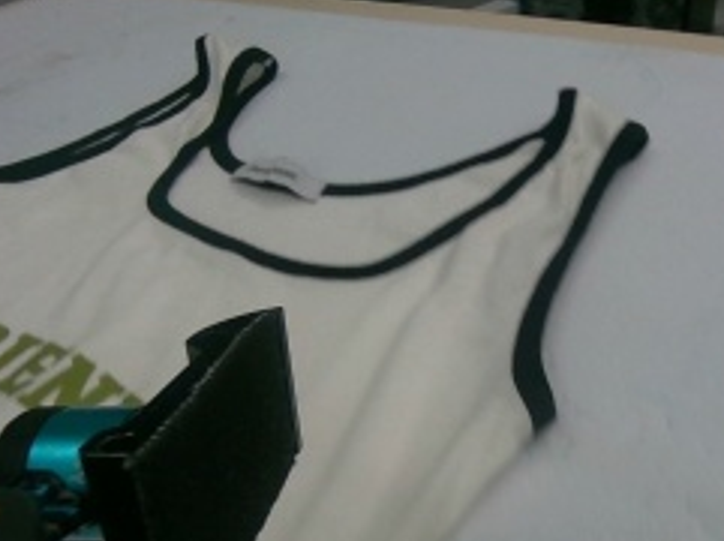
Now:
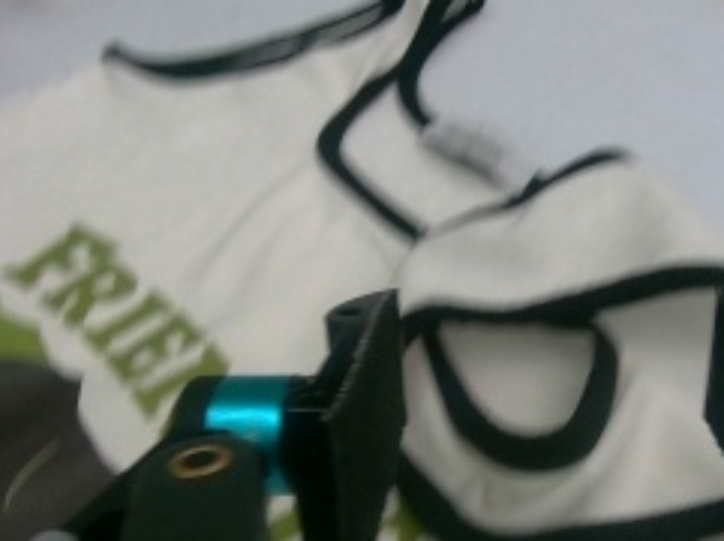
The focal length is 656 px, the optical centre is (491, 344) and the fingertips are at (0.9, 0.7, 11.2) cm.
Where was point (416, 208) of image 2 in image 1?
[235, 229]
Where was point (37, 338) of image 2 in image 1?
out of view
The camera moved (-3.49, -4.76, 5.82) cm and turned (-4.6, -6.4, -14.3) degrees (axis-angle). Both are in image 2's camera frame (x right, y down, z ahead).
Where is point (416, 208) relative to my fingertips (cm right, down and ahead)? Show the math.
Same point in image 1: (235, 229)
Lens distortion: small
Corrected for the turn = (235, 229) rotated by (4.6, 6.4, 14.3) degrees = (353, 129)
Shift in y = 129 - 208 = -79 px
Pixels from centre = 129 - 344 = -215 px
Depth = (focal length * move down - pixels from centre * move ahead) / shift = (656 * (-4.76) - (-215) * 5.82) / (-79) = (-3122.56 - (-1251.3)) / (-79) = -1871.26 / (-79) = 23.7 cm
Right of the camera = (x - centre x) * depth / focal length = (416 - 491) * 23.7 / 656 = -2.7 cm
Down from the camera = (y - centre y) * depth / focal length = (208 - 344) * 23.7 / 656 = -4.9 cm
From the fingertips = (right, down, depth) - fingertips = (-2.7, -4.9, 23.7) - (0.9, 0.7, 11.2) = (-3.6, -5.6, 12.5) cm
Between the fingers? no
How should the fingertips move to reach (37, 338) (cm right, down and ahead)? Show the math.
Same point in image 1: out of view, so can't triangulate
Depth by eye ~ 18.5 cm
Right of the camera ~ -13.0 cm
Down from the camera ~ -0.2 cm
From the fingertips = (right, down, depth) - fingertips = (-13.0, -0.2, 18.5) - (0.9, 0.7, 11.2) = (-13.9, -0.9, 7.3) cm
Between the fingers? no
